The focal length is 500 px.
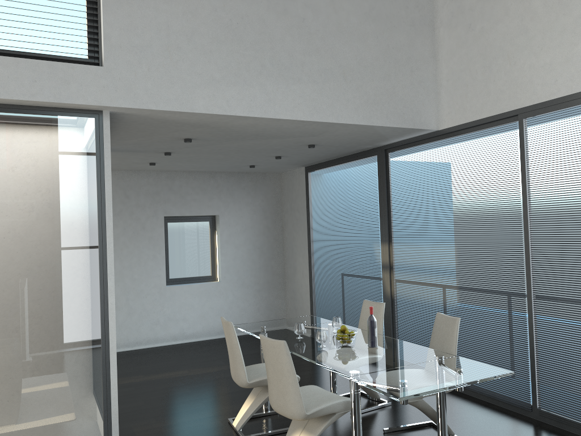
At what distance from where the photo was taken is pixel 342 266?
23.2 feet

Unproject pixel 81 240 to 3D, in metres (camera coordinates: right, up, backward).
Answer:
(-1.60, -0.18, -3.85)

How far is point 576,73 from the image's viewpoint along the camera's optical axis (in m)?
3.94

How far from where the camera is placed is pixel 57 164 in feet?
12.4

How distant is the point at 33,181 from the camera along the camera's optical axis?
12.2 feet

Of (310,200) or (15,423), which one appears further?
(310,200)

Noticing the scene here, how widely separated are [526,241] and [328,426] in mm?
2338

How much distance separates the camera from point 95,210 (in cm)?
390

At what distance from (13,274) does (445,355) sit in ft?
10.5

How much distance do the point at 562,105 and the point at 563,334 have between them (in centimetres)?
185

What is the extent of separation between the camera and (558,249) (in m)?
4.12

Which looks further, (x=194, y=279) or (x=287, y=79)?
(x=194, y=279)

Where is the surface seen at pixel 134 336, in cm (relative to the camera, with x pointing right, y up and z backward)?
(-236, -179, -759)

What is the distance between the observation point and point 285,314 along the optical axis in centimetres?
872

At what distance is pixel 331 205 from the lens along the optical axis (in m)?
7.33

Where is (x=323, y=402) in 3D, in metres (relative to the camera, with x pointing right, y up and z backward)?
(0.23, -1.30, -3.54)

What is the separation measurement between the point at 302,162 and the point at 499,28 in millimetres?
3476

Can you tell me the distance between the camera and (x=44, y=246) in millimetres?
3732

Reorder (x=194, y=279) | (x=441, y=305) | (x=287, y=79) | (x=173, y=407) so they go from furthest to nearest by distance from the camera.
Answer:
(x=194, y=279) > (x=441, y=305) > (x=173, y=407) > (x=287, y=79)

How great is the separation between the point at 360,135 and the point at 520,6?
189 centimetres

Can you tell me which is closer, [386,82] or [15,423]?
[15,423]

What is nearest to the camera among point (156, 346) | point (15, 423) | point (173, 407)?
point (15, 423)

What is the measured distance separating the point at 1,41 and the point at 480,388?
5096 mm
